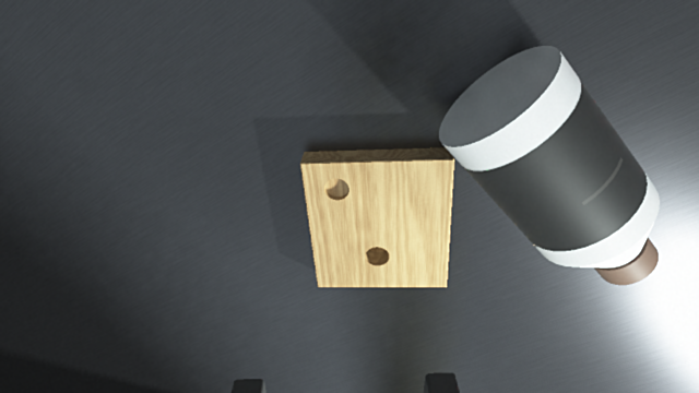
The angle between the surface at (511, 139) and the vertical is 83°.
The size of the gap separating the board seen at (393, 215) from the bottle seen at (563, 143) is 0.9 cm.
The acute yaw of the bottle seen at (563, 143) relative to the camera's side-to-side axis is 47°.
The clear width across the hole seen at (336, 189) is 1.4 cm.
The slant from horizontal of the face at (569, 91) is 52°.
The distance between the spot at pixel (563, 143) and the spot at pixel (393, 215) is 10.2 cm.
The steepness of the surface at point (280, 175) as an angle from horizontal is 0°.
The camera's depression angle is 58°.
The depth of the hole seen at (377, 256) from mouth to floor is 1.3 cm.
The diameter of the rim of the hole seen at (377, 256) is 1.5 cm.
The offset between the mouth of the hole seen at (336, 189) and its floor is 0.4 cm.
